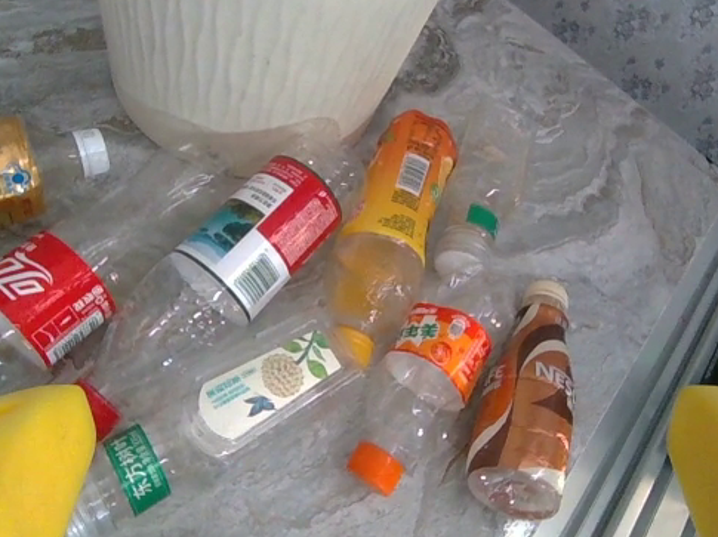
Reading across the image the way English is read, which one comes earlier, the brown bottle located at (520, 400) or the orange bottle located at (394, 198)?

The orange bottle.

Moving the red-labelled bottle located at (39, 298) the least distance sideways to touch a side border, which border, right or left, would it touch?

Left.

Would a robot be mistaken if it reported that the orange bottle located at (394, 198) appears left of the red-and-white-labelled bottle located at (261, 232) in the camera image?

Yes.

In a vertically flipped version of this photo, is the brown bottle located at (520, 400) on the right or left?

Right.

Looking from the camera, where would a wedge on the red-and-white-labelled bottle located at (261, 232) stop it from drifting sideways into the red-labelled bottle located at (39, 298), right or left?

Left.

